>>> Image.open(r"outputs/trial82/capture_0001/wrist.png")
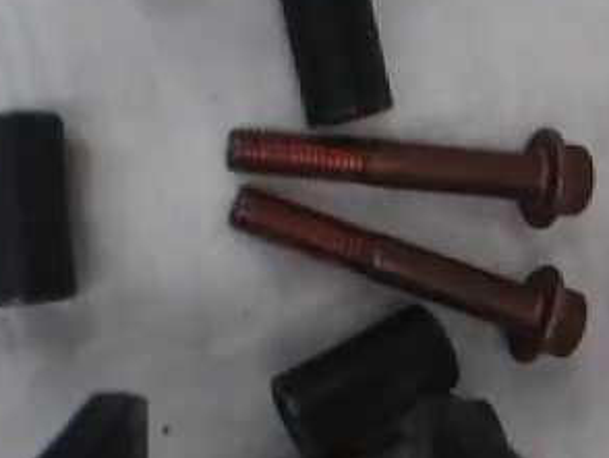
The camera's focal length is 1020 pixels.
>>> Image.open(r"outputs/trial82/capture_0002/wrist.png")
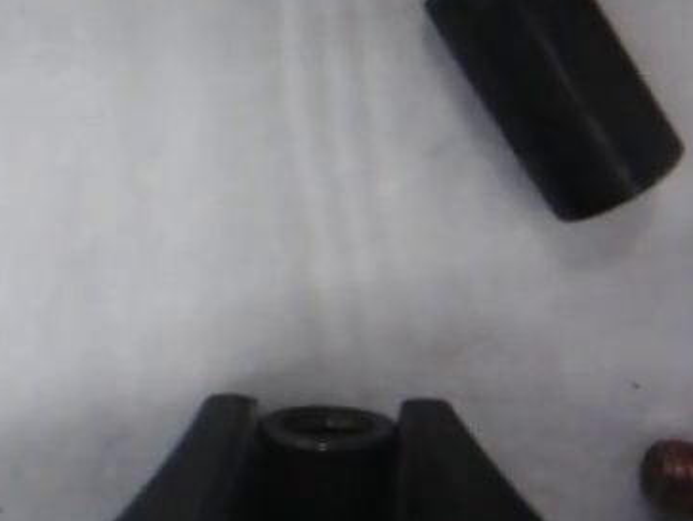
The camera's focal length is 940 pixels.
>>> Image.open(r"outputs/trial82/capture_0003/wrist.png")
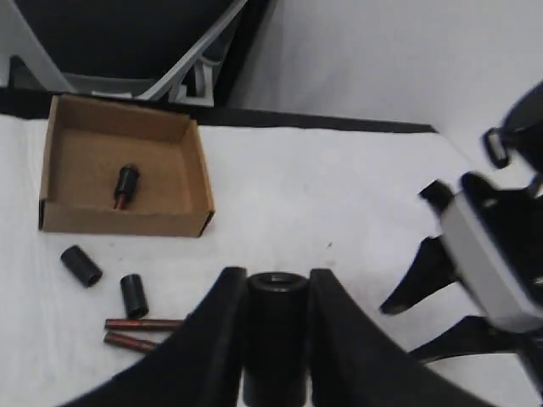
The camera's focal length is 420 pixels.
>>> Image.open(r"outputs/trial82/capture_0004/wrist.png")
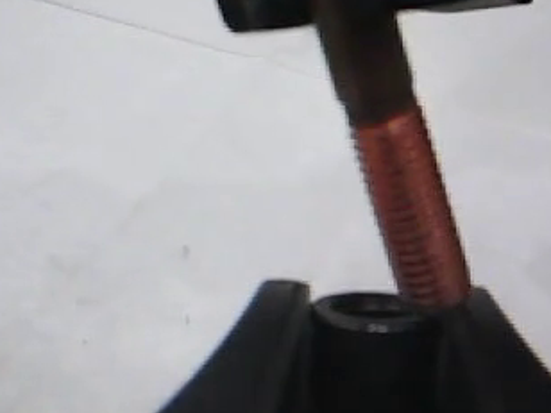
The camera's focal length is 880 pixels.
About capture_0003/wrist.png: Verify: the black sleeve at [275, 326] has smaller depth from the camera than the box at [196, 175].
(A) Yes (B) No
(A)

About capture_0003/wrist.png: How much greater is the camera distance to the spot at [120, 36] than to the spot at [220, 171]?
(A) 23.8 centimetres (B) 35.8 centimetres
(A)

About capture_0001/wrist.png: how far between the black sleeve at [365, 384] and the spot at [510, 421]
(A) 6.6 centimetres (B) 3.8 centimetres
(B)

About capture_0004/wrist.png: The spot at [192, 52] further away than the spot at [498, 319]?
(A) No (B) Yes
(B)

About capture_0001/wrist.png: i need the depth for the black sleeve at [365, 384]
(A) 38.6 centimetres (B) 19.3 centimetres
(B)

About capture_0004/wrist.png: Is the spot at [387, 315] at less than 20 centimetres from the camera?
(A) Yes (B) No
(A)

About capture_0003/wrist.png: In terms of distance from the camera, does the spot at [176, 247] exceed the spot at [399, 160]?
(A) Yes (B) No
(B)

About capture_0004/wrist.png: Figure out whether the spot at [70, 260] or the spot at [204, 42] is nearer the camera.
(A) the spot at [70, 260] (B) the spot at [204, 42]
(A)

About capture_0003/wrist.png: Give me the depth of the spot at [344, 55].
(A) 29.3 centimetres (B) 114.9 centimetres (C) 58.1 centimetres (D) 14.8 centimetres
(B)

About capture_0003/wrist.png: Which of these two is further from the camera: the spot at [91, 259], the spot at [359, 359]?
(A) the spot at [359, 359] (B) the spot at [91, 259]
(B)

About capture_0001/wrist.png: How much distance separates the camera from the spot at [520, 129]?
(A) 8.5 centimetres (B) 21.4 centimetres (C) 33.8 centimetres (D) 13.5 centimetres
(B)

